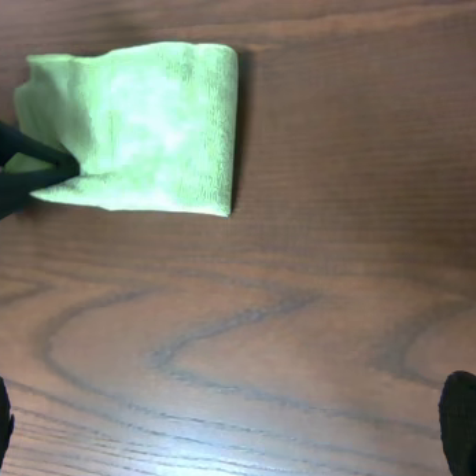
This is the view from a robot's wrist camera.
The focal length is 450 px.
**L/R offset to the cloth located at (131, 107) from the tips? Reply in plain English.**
That's 0.063 m to the left.

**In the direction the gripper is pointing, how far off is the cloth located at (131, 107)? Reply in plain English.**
Approximately 0.255 m.

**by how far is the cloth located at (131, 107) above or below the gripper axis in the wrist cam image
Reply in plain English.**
0.029 m up relative to the gripper axis.

